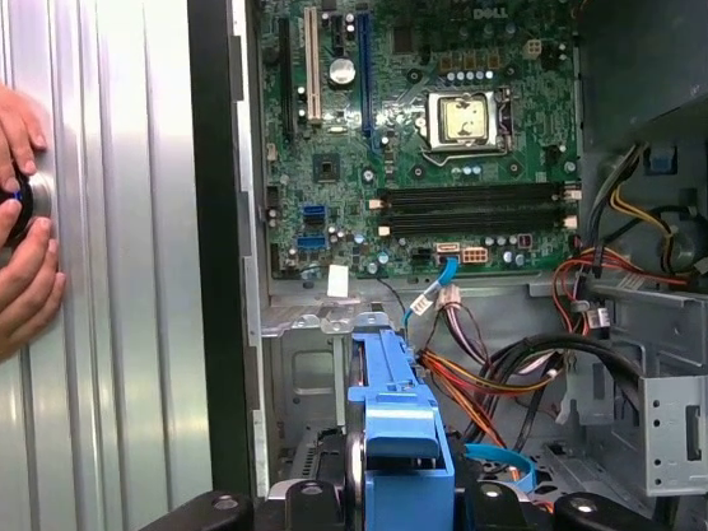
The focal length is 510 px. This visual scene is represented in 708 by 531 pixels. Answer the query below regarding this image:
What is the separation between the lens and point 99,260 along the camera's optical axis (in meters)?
0.419

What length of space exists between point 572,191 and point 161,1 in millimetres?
364

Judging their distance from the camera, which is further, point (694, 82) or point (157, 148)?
point (157, 148)

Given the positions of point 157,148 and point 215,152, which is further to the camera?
point 157,148

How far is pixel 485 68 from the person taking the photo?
0.391m

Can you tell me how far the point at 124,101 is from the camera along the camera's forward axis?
0.415 m

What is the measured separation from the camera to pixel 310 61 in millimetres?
385

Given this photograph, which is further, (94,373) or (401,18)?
(94,373)

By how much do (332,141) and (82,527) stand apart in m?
0.387

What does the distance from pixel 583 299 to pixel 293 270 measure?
221 millimetres

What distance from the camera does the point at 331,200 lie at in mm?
397

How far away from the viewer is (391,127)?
0.394 meters

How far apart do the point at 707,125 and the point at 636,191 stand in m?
0.081

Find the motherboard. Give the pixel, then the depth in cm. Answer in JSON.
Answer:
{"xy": [418, 119], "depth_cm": 39.4}

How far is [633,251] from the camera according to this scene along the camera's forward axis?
15.89 inches

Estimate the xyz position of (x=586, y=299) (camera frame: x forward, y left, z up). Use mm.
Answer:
(371, -172, -25)

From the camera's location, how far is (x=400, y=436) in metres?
0.116

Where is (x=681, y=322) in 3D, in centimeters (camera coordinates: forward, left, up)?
(27.2, -17.9, -3.1)
